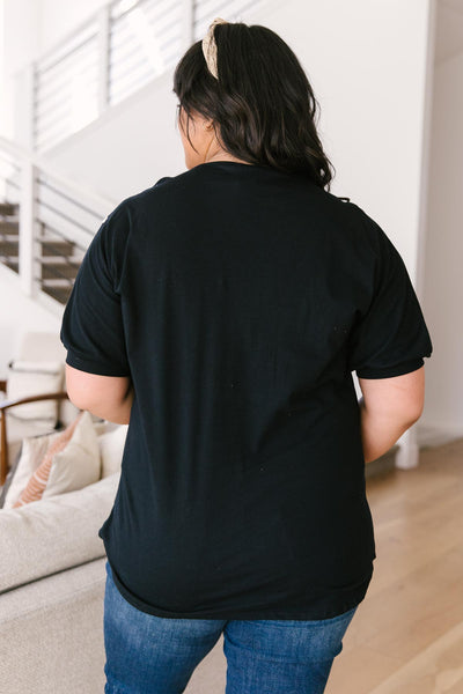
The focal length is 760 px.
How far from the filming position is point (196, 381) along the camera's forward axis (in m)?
0.84

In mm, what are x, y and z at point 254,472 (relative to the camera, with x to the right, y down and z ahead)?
(25, 140, 845)

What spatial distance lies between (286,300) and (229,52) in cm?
30

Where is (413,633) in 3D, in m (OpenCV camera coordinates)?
(0.62, 0.98, 2.59)

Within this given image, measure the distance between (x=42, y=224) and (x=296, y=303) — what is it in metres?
5.28

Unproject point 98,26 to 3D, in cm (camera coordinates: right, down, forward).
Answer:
(-112, -271, 638)

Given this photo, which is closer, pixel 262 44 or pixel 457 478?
pixel 262 44

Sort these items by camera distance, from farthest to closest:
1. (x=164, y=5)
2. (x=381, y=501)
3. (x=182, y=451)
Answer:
(x=164, y=5)
(x=381, y=501)
(x=182, y=451)

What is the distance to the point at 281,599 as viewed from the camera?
2.81 feet

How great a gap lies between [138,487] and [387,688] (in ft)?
5.53

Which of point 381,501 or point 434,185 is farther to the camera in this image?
point 434,185

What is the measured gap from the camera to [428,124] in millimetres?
4719

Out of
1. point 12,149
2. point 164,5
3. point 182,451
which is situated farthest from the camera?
point 164,5

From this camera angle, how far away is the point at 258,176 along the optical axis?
0.86 meters

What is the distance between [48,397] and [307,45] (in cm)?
287

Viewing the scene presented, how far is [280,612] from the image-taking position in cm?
87

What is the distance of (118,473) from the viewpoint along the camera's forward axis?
1896 millimetres

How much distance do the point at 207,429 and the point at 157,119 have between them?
18.0ft

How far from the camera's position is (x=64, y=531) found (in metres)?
1.48

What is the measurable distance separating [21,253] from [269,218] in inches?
199

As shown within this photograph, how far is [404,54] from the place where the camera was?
185 inches

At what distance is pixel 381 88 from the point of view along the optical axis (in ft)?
15.7
